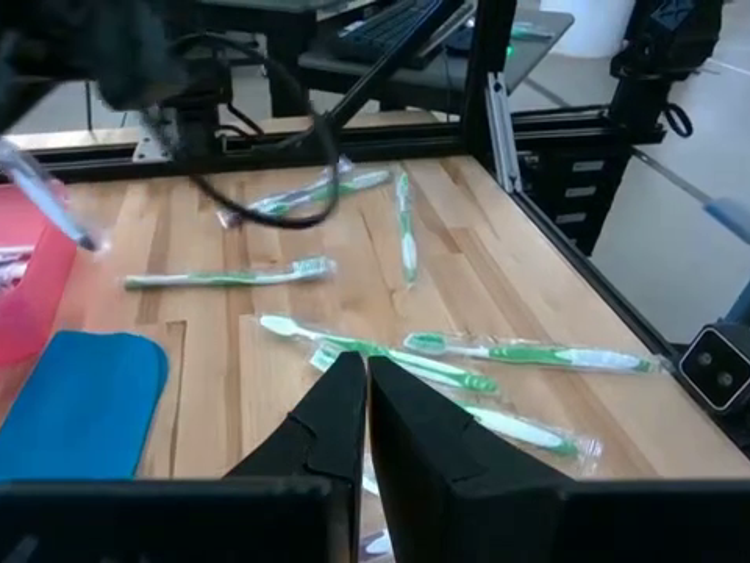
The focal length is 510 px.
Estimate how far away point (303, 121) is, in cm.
76.8
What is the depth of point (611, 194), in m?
0.738
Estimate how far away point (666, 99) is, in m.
0.681
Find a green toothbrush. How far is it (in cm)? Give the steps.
Pixel: (430, 343)
Endpoints: (405, 341), (659, 365)
Size in the image = sqrt((659 - 405)^2 + (365 - 341)^2) = 255 px
Actual size: about 18.8 cm
Distance from the camera = focal length * actual size / size in the image = 510 * 18.8 / 255 = 37.6 cm
